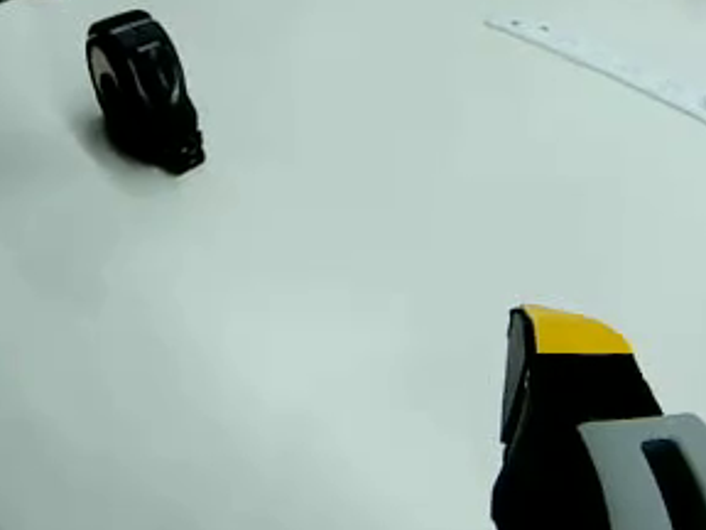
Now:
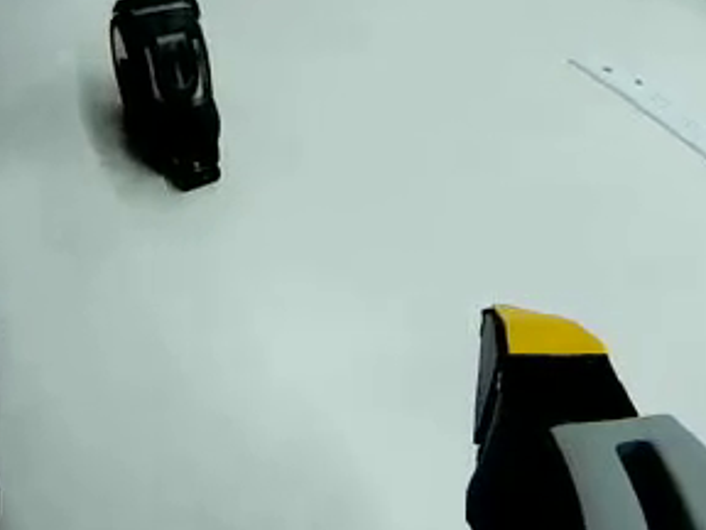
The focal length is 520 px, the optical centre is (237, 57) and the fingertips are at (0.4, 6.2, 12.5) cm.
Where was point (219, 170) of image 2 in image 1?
[204, 153]
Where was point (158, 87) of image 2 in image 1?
[144, 90]
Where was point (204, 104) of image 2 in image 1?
[181, 100]
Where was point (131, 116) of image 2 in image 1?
[113, 123]
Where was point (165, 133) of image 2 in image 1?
[149, 130]
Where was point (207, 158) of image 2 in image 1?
[193, 143]
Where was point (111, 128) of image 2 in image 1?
[99, 135]
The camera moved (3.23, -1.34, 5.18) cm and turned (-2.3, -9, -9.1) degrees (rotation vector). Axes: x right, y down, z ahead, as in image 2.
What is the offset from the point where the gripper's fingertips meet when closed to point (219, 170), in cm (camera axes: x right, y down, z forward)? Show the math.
Match in image 1: (204, 153)
Lens distortion: small
Corrected for the turn = (204, 153) rotated by (2.3, 9, 9.1) degrees = (272, 132)
Parallax in x = 272 − 219 = 53 px
Pixels from centre = 272 − 237 = 35 px
Depth = (focal length × move right − pixels from centre × move ahead) / parallax = (520 × 3.23 − 35 × 5.18) / 53 = (1679.6 − 181.3) / 53 = 1498.3 / 53 = 28.3 cm
Right of the camera ≈ -1.0 cm
Down from the camera ≈ 6.3 cm
Offset = (right, down, depth) − fingertips = (-1.0, 6.3, 28.3) − (0.4, 6.2, 12.5) = (-1.4, 0.1, 15.8) cm
If I closed now, would that point be between the fingertips? no
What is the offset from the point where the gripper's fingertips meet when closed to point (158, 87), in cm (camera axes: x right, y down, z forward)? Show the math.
Match in image 1: (144, 90)
Lens distortion: small
Corrected for the turn = (144, 90) rotated by (2.3, 9, 9.1) degrees = (224, 60)
Parallax in x = 224 − 158 = 66 px
Pixels from centre = 224 − 237 = -13 px
Depth = (focal length × move right − pixels from centre × move ahead) / parallax = (520 × 3.23 − (-13) × 5.18) / 66 = (1679.6 − (-67.34)) / 66 = 1746.94 / 66 = 26.5 cm
Right of the camera = (x − centre x) × depth / focal length = (158 − 237) × 26.5 / 520 = -4.0 cm
Down from the camera = (y − centre y) × depth / focal length = (87 − 57) × 26.5 / 520 = 1.5 cm
Offset = (right, down, depth) − fingertips = (-4.0, 1.5, 26.5) − (0.4, 6.2, 12.5) = (-4.4, -4.7, 14.0) cm
If I closed now, would that point be between the fingertips? no
